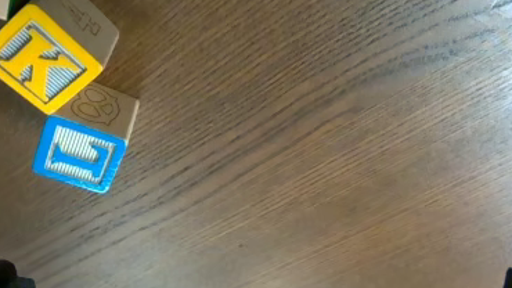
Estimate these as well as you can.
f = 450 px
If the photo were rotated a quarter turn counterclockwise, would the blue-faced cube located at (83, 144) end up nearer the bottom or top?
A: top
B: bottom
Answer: B: bottom
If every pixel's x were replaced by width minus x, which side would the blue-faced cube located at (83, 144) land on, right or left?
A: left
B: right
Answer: B: right
